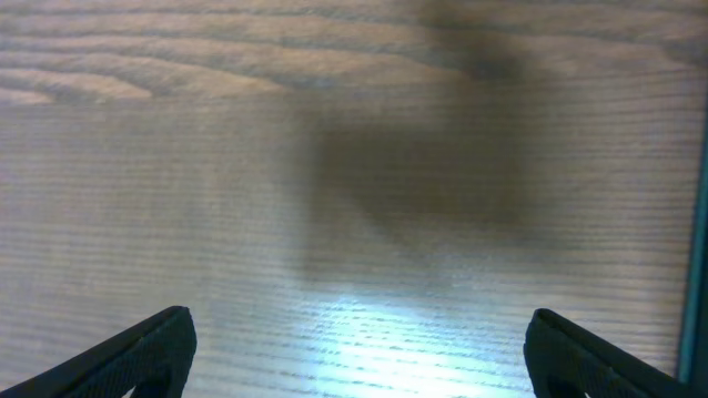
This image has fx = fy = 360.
Q: Am I right that the point at (620, 91) is closer to the camera than the point at (145, 75), or not?
A: Yep.
Q: Tell me how far into the scene the point at (364, 332) sits, measured from the camera. (Unit: cm) Tell me briefly.
A: Maybe 16.5 cm.
Q: Are the camera and the point at (224, 264) less than 40 cm apart?
A: Yep.
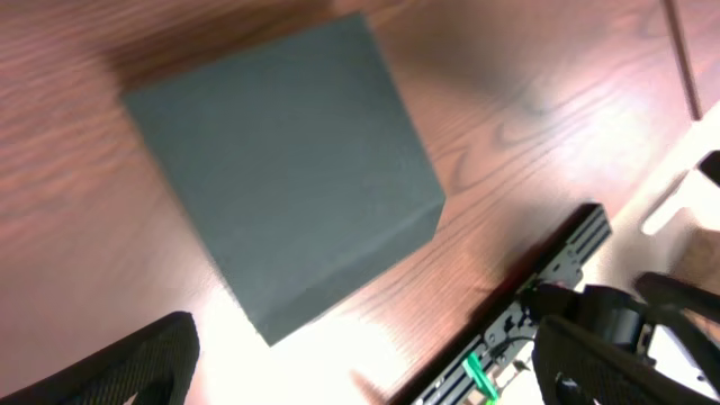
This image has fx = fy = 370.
Q: Am I right that the point at (430, 339) is closer to the camera than the point at (613, 333), or not?
A: Nope.
Q: Tell me how far into the scene the point at (359, 311) sits, measured from the camera. (Unit: cm) Tell me briefly.
A: Maybe 42.1 cm.
Q: Are the camera and the point at (397, 261) less than 20 cm apart?
A: Nope.
